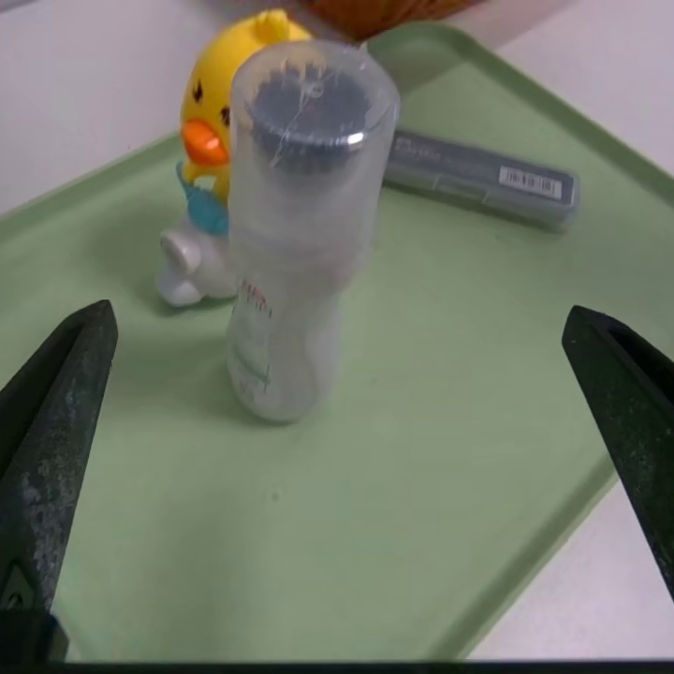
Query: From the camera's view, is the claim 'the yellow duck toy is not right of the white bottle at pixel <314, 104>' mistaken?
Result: no
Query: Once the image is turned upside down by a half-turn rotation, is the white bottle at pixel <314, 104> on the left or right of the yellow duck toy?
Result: left
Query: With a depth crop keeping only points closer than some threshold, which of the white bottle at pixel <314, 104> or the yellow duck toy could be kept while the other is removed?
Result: the white bottle
